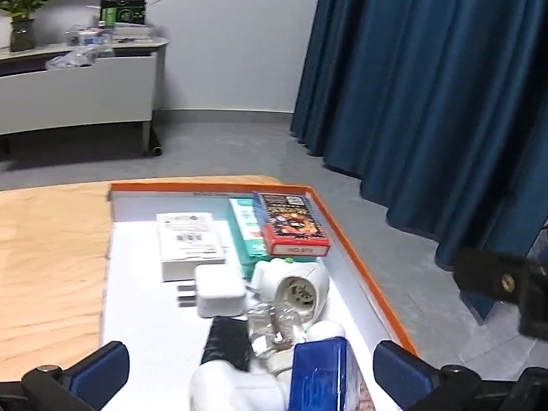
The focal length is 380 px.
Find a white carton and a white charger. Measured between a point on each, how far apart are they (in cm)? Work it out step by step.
White carton: at (190, 244), depth: about 34.7 cm
White charger: at (218, 290), depth: about 30.7 cm
Difference across the image: about 4.8 cm
Depth difference = 34.7 - 30.7 = 4.0 cm
Total distance = sqrt(difference across the image^2 + depth difference^2) = sqrt(4.8^2 + 4.0^2) = 6.2 cm
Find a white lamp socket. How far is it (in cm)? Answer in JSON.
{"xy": [299, 290], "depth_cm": 31.2}
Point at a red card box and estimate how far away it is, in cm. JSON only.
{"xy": [295, 224], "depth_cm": 36.8}
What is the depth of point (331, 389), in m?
0.200
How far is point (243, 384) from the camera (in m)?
0.229
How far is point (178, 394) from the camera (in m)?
0.254
